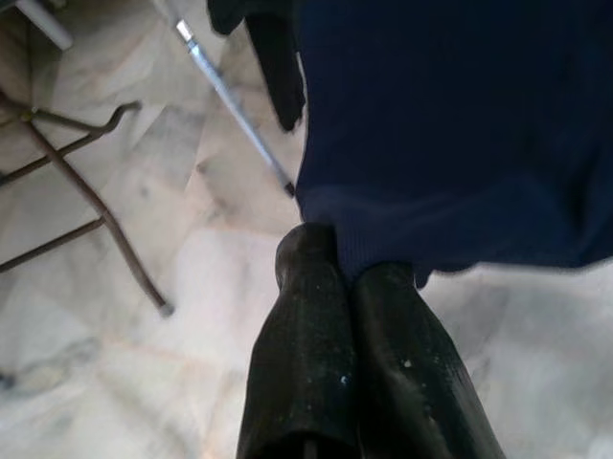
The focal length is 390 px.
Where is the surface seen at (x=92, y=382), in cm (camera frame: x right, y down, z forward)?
(-46.3, 32.4, 81.5)

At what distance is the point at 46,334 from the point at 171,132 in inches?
22.26

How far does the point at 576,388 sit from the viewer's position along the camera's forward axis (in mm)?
620

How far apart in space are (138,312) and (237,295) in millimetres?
230

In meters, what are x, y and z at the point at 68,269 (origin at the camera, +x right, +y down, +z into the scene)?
(-0.583, 0.097, 0.926)

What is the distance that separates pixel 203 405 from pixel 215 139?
0.612m

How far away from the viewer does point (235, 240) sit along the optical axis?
85.6 centimetres

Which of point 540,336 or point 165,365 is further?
point 165,365

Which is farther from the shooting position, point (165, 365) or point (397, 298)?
point (165, 365)

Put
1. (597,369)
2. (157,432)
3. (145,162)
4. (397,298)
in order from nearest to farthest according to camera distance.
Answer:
(397,298) < (597,369) < (157,432) < (145,162)

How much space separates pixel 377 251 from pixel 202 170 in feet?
3.035

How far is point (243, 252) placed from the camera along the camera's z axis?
84.0 centimetres

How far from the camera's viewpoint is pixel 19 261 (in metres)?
0.779

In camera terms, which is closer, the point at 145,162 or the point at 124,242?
the point at 124,242

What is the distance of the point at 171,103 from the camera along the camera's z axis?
1.060m

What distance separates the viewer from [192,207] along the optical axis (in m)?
0.912

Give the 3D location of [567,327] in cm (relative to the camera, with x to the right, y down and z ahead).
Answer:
(43.2, 16.7, 65.3)

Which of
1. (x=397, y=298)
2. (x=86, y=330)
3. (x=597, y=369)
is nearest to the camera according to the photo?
(x=397, y=298)

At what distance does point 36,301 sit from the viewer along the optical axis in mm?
913

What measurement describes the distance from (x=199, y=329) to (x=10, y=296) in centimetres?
52.2

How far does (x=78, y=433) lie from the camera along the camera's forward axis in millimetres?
787

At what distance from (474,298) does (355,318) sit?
0.707 m

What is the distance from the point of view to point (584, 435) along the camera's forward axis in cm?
59.7
